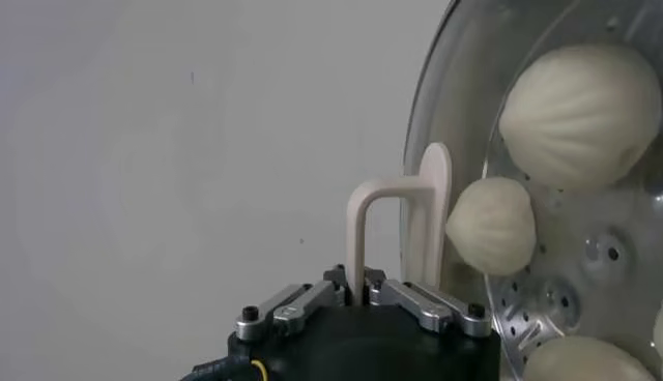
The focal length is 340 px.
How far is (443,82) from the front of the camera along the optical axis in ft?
0.816

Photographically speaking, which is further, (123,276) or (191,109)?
(123,276)

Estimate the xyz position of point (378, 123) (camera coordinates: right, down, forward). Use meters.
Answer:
(0.059, -0.095, 0.462)

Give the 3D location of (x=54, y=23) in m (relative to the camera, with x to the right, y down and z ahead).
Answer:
(-0.341, -0.207, 0.410)

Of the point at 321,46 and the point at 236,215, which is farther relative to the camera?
the point at 236,215

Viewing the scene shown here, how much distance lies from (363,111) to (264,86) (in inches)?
5.23

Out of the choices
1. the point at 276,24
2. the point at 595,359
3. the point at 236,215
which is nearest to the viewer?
the point at 595,359

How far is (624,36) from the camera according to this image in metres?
0.174

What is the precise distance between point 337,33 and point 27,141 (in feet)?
1.386

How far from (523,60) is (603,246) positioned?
0.433 ft

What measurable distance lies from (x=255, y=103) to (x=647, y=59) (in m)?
0.382

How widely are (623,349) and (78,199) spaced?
57.2cm

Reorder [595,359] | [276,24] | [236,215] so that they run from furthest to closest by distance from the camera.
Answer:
[236,215], [276,24], [595,359]

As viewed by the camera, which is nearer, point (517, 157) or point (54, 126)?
point (517, 157)

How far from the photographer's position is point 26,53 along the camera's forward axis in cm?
41.6

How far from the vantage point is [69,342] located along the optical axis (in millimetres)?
496

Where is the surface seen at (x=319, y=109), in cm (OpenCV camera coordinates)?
(-2.0, -11.2, 45.2)

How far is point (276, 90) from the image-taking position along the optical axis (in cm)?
44.2

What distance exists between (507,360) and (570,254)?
117 mm

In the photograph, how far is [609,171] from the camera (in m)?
0.159

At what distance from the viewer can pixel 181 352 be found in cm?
50.9

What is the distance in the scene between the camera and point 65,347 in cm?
49.7

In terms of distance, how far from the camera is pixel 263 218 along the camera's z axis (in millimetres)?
476
